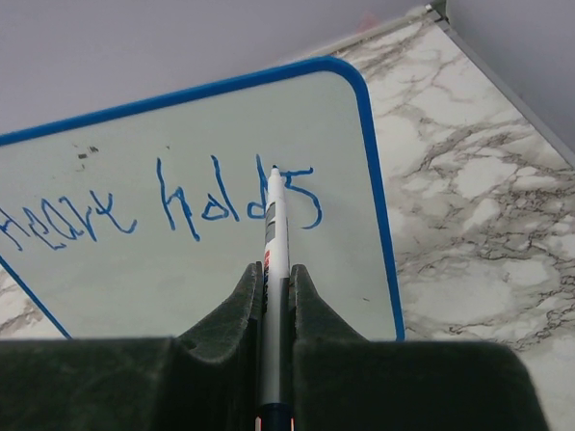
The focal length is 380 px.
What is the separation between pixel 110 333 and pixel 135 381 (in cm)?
33.7

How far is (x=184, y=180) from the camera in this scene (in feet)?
0.726

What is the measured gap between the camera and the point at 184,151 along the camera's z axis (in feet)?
0.690

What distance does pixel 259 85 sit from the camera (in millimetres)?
183

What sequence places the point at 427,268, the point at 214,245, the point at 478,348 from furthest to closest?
the point at 427,268
the point at 214,245
the point at 478,348

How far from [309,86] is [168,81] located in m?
0.440

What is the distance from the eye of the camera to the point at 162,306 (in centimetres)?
29.3

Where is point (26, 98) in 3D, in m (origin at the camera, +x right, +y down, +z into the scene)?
(-0.359, -0.160, 0.528)

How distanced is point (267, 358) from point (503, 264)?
274 millimetres

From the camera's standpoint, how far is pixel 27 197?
255mm

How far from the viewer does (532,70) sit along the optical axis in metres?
0.400

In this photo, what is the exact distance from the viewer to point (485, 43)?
46.9cm

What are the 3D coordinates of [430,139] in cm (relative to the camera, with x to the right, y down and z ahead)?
(15.2, -8.1, 39.8)

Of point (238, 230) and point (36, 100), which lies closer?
point (238, 230)

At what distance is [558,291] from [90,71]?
0.588 metres

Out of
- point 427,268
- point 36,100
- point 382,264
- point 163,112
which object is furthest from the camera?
point 36,100

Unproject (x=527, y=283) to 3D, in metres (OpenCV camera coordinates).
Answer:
(0.189, 0.054, 0.289)

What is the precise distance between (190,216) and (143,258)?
0.196 feet

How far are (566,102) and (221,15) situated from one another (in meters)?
0.416

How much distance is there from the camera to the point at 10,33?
18.22 inches

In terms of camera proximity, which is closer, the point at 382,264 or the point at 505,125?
the point at 382,264

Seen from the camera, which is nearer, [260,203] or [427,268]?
[260,203]

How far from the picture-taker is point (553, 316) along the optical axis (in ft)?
0.888
